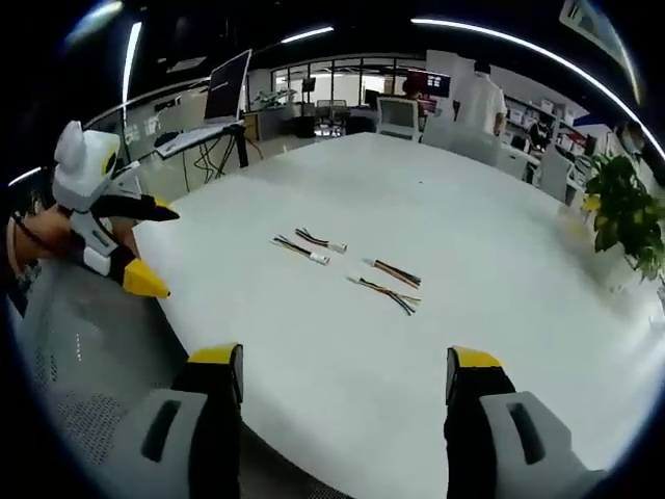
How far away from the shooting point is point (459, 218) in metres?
0.412

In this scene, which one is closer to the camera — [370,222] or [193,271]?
[193,271]

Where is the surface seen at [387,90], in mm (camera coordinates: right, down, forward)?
(1278, -4400, 4670)

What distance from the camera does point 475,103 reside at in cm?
163.2

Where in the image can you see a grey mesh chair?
(83, 364)

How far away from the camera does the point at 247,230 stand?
0.358 meters

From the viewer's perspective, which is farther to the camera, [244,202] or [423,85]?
[423,85]

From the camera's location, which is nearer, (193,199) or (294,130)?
(193,199)

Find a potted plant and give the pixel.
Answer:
(623, 213)

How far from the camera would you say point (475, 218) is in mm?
417

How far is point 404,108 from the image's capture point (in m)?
1.841

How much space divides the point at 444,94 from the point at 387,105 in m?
1.444

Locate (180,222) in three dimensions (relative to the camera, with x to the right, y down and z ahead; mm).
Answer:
(-348, -65, 383)

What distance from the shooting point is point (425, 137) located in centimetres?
114.2

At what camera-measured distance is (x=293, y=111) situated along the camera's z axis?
480.6cm

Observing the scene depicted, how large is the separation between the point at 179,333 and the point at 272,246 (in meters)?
0.188

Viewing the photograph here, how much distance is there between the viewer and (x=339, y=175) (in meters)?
0.563

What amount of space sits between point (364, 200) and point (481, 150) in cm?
104.6

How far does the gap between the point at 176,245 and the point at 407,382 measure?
0.417m
